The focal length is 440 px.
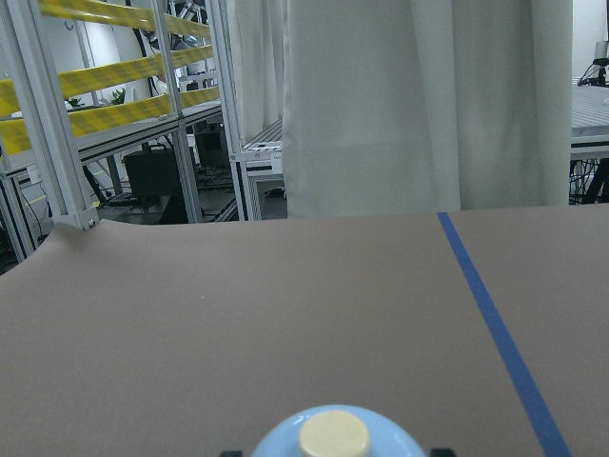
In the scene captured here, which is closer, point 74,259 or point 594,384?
point 594,384

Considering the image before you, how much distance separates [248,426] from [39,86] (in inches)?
15.31

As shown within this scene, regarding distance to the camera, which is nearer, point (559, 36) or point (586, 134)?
point (559, 36)

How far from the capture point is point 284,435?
5.75 inches

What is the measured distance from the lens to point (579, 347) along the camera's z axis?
23.5 cm

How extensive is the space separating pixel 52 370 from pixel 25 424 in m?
0.04

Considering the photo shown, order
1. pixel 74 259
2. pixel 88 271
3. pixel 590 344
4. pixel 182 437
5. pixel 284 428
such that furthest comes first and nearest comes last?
pixel 74 259, pixel 88 271, pixel 590 344, pixel 182 437, pixel 284 428

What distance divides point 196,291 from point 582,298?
0.27 meters

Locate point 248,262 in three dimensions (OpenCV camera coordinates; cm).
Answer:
(-4.8, 2.8, 38.3)

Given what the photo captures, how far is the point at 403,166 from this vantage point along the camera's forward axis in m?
0.98

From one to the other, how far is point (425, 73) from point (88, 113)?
123.1 cm

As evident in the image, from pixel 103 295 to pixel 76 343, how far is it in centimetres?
6.7

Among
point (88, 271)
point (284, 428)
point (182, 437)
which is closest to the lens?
point (284, 428)

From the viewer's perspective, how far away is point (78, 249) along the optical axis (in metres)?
0.45

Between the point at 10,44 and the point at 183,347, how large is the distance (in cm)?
33.9

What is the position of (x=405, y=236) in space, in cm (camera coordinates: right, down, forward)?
(9.2, 0.6, 40.0)

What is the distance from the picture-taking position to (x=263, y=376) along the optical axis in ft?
0.79

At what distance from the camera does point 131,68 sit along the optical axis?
183.9cm

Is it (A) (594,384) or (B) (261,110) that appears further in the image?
(B) (261,110)

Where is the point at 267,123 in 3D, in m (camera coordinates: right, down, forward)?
(-0.120, -0.352, 1.455)

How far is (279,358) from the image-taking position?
0.26 metres

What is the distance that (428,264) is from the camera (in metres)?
0.34

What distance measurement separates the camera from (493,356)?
236mm
